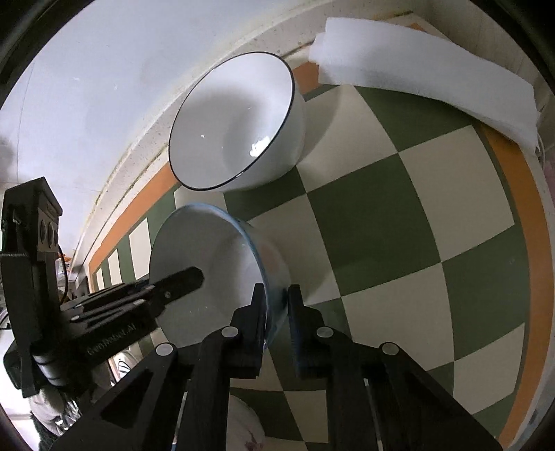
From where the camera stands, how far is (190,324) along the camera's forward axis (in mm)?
156

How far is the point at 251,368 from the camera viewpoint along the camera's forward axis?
0.063m

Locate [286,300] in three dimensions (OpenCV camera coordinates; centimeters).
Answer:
(0.6, 3.5, 11.3)

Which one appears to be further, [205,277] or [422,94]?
[205,277]

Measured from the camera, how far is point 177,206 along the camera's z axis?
23.2 centimetres

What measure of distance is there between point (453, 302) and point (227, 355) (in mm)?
143

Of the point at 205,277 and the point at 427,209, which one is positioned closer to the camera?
the point at 427,209

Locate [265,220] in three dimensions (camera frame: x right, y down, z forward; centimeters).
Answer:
(-0.9, -1.1, 17.4)

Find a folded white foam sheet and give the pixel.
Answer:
(433, 83)

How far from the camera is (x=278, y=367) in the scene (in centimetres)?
16.5

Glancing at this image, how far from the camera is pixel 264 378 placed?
0.172m

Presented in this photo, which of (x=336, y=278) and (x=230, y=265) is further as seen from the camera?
(x=230, y=265)

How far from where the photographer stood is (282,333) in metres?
0.164

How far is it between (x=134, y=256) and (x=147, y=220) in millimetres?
72

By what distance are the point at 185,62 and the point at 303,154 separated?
0.526 feet

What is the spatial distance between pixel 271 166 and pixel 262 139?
0.183ft

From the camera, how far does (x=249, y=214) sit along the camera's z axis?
18.1 cm

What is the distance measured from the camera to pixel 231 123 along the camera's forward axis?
17.3 centimetres
